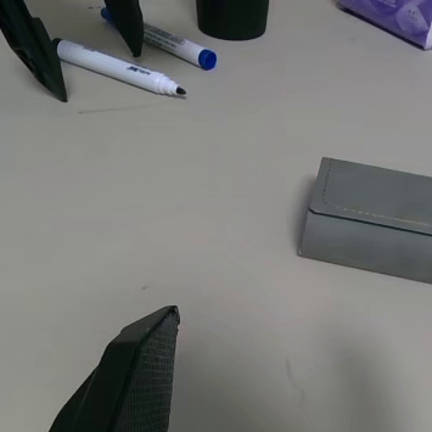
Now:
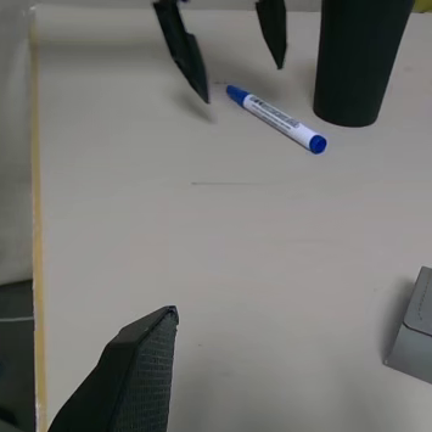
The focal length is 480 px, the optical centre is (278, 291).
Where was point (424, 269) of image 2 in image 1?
[324, 160]
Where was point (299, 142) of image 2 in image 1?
[187, 60]
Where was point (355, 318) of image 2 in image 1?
[265, 218]
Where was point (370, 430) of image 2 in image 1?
[291, 315]
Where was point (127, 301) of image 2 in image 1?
[23, 234]
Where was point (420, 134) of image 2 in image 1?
[310, 41]
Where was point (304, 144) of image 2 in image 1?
[193, 60]
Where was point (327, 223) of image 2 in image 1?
[226, 134]
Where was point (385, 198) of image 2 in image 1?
[281, 105]
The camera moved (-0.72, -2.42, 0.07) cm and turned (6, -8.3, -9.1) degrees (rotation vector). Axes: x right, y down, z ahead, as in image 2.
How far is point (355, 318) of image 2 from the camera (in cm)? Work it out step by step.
Match in image 1: (265, 218)
Lens distortion: small
Corrected for the turn = (265, 218) rotated by (-6, 8.3, 9.1) degrees = (342, 273)
Shift in y = 273 - 318 = -45 px
Pixels from centre = 273 - 291 = -18 px
Depth = (focal length · move down - pixels from centre · move ahead) / shift = (480 · (-2.42) - (-18) · 0.07) / (-45) = (-1161.6 - (-1.26)) / (-45) = -1160.34 / (-45) = 25.8 cm
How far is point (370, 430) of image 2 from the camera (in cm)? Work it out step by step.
Match in image 1: (291, 315)
Lens distortion: small
Corrected for the turn = (291, 315) rotated by (-6, 8.3, 9.1) degrees = (354, 374)
Shift in y = 374 - 430 = -56 px
Pixels from centre = 374 - 291 = 83 px
Depth = (focal length · move down - pixels from centre · move ahead) / shift = (480 · (-2.42) - 83 · 0.07) / (-56) = (-1161.6 - 5.81) / (-56) = -1167.41 / (-56) = 20.8 cm
